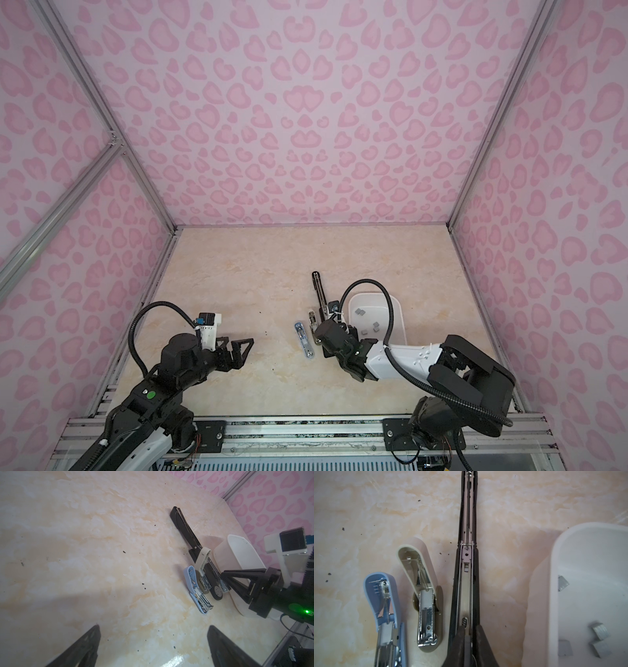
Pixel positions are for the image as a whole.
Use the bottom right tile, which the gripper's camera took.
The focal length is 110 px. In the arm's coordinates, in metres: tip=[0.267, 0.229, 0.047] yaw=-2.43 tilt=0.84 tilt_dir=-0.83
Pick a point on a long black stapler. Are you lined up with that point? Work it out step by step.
Long black stapler: pixel (467, 521)
Where the gripper would land if lowered straight down: (469, 630)
Gap right in the picture ≈ -0.001 m
Gap up in the picture ≈ 0.124 m
Picture right, in the arm's axes = (cos(yaw), sin(yaw)) = (cos(-2.43), sin(-2.43)) = (-0.757, -0.653)
Picture up, in the arm's axes = (-sin(yaw), cos(yaw)) = (0.653, -0.757)
Move = gap right × picture right + gap up × picture up = -0.001 × (-0.757, -0.653) + 0.124 × (0.653, -0.757) = (0.082, -0.093) m
Target = tip + move = (0.267, 0.229) + (0.082, -0.093) = (0.349, 0.136) m
Length of the move = √(0.082² + (-0.093)²) = 0.124 m
Lined up (within 0.02 m)? 0.124 ≥ 0.02, so no
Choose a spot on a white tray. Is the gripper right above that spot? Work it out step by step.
White tray: pixel (553, 589)
Where the gripper would land if lowered straight down: (469, 630)
Gap right in the picture ≈ 0.065 m
Gap up in the picture ≈ 0.029 m
Picture right, in the arm's axes = (cos(yaw), sin(yaw)) = (cos(-2.43), sin(-2.43)) = (-0.757, -0.653)
Picture up, in the arm's axes = (-sin(yaw), cos(yaw)) = (0.653, -0.757)
Move = gap right × picture right + gap up × picture up = 0.065 × (-0.757, -0.653) + 0.029 × (0.653, -0.757) = (-0.030, -0.064) m
Target = tip + move = (0.267, 0.229) + (-0.030, -0.064) = (0.237, 0.165) m
Length of the move = √((-0.030)² + (-0.064)²) = 0.071 m
Lined up (within 0.02 m)? 0.071 ≥ 0.02, so no
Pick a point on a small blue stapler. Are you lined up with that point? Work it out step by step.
Small blue stapler: pixel (381, 599)
Where the gripper would land if lowered straight down: (469, 630)
Gap right in the picture ≈ -0.098 m
Gap up in the picture ≈ 0.029 m
Picture right, in the arm's axes = (cos(yaw), sin(yaw)) = (cos(-2.43), sin(-2.43)) = (-0.757, -0.653)
Picture up, in the arm's axes = (-sin(yaw), cos(yaw)) = (0.653, -0.757)
Move = gap right × picture right + gap up × picture up = -0.098 × (-0.757, -0.653) + 0.029 × (0.653, -0.757) = (0.093, 0.042) m
Target = tip + move = (0.267, 0.229) + (0.093, 0.042) = (0.360, 0.271) m
Length of the move = √(0.093² + 0.042²) = 0.102 m
Lined up (within 0.02 m)? 0.102 ≥ 0.02, so no
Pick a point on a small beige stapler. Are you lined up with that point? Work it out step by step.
Small beige stapler: pixel (422, 575)
Where the gripper would land if lowered straight down: (469, 630)
Gap right in the picture ≈ -0.046 m
Gap up in the picture ≈ 0.048 m
Picture right, in the arm's axes = (cos(yaw), sin(yaw)) = (cos(-2.43), sin(-2.43)) = (-0.757, -0.653)
Picture up, in the arm's axes = (-sin(yaw), cos(yaw)) = (0.653, -0.757)
Move = gap right × picture right + gap up × picture up = -0.046 × (-0.757, -0.653) + 0.048 × (0.653, -0.757) = (0.066, -0.006) m
Target = tip + move = (0.267, 0.229) + (0.066, -0.006) = (0.333, 0.223) m
Length of the move = √(0.066² + (-0.006)²) = 0.066 m
Lined up (within 0.02 m)? 0.066 ≥ 0.02, so no
